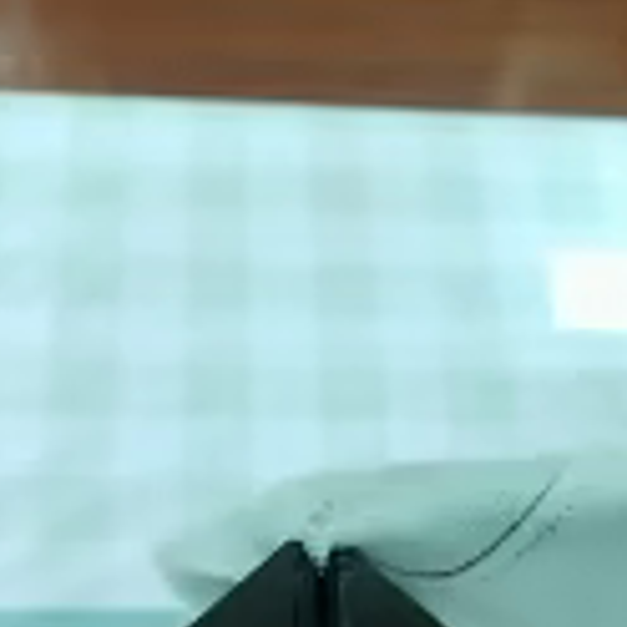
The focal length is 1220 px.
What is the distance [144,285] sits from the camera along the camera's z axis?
2.388 ft

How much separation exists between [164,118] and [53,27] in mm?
111

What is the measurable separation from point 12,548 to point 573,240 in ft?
1.290

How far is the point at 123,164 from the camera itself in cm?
78.1

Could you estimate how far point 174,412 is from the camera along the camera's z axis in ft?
2.227

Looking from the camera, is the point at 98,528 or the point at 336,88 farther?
the point at 336,88

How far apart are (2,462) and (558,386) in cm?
31.8

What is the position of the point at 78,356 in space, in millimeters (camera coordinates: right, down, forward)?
(-134, 25, 695)

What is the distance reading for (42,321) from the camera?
2.319ft

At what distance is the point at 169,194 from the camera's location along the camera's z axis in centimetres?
76.9

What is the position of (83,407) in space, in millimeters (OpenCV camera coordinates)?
(-128, 52, 676)

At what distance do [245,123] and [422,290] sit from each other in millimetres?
170

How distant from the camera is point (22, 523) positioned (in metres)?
0.631

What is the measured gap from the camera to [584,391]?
2.326 ft

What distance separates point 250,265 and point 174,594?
21.7 centimetres

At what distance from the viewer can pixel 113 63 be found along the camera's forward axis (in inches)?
32.70

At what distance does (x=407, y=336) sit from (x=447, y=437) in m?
0.071

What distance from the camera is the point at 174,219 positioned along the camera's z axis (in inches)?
29.87

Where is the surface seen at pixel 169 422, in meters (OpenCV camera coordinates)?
(-0.080, 0.060, 0.675)
